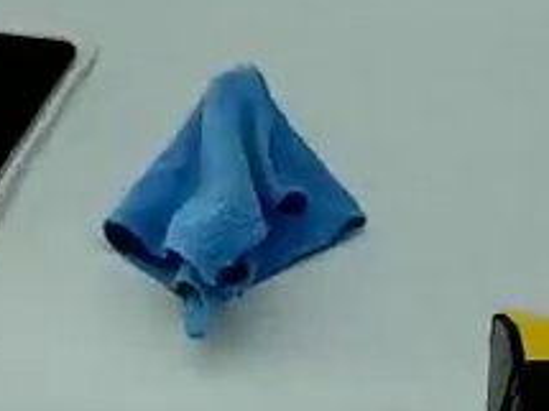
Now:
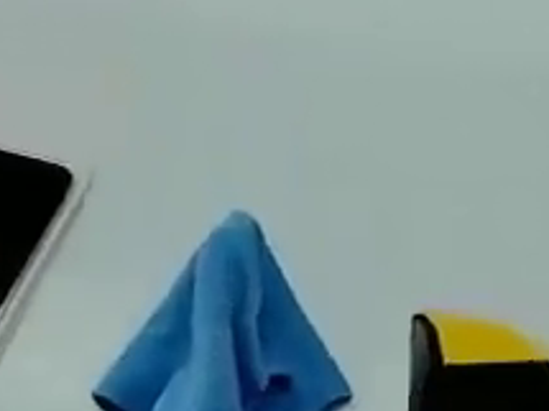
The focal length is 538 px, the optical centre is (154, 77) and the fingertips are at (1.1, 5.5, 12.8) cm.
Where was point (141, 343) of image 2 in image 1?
[152, 176]
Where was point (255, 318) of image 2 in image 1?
[266, 149]
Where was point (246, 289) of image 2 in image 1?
[255, 126]
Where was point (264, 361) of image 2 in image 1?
[279, 182]
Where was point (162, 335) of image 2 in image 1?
[173, 169]
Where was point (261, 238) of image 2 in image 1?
[265, 87]
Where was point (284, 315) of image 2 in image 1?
[293, 151]
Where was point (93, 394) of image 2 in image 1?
[105, 225]
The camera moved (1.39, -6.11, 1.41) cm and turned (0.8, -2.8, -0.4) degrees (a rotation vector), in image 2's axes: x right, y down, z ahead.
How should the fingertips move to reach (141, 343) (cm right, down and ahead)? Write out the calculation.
Match in image 1: (152, 176)
Lens distortion: too large to triangulate
Estimated depth ≈ 19.0 cm
Right of the camera ≈ -0.5 cm
Down from the camera ≈ 10.3 cm
Offset = (right, down, depth) − fingertips = (-0.5, 10.3, 19.0) − (1.1, 5.5, 12.8) = (-1.6, 4.8, 6.2) cm
Would closing now pinch that exact spot? no
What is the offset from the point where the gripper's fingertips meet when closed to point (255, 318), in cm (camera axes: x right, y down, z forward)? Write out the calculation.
Match in image 1: (266, 149)
Lens distortion: too large to triangulate
Estimated depth ≈ 18.5 cm
Right of the camera ≈ 3.8 cm
Down from the camera ≈ 9.0 cm
Offset = (right, down, depth) − fingertips = (3.8, 9.0, 18.5) − (1.1, 5.5, 12.8) = (2.7, 3.5, 5.7) cm
Would closing now pinch that exact spot? no
